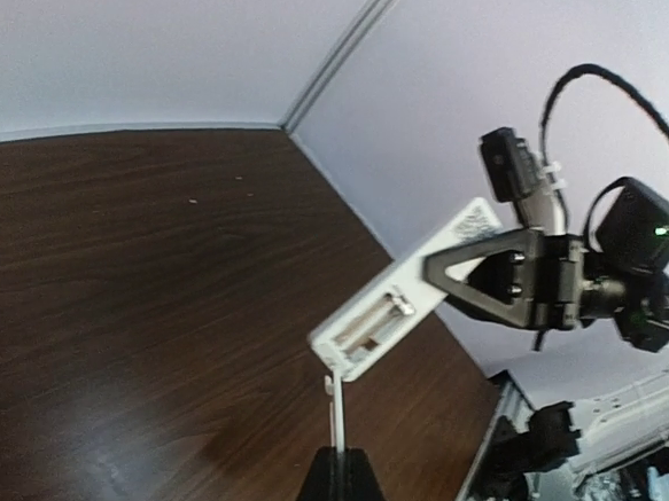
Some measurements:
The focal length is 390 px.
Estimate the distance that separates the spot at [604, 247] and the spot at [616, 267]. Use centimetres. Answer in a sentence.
From the spot at [604, 247] to the spot at [616, 267] it is 1.9 cm.
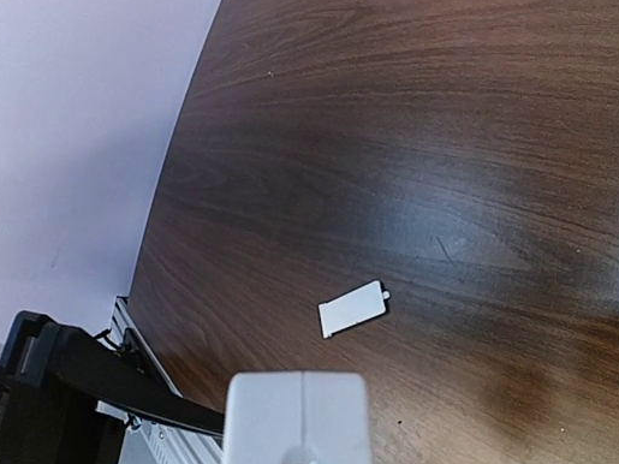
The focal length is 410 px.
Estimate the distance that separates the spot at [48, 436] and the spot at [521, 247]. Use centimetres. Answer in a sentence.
From the spot at [48, 436] to the spot at [521, 247] it is 24.3 cm.
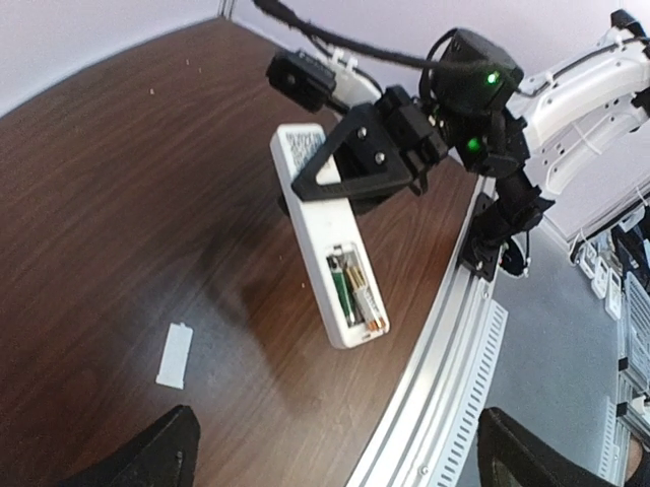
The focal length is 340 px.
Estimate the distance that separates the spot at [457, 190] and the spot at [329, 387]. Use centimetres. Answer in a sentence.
From the spot at [457, 190] to the spot at [329, 387] it is 43.0 cm.
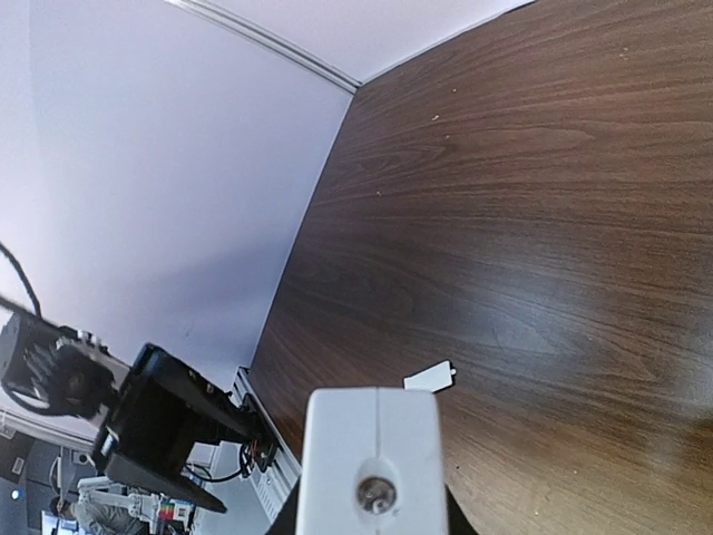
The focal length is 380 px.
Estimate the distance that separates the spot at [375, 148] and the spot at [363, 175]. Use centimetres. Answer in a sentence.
From the spot at [375, 148] to the spot at [363, 175] it is 5.1 cm.
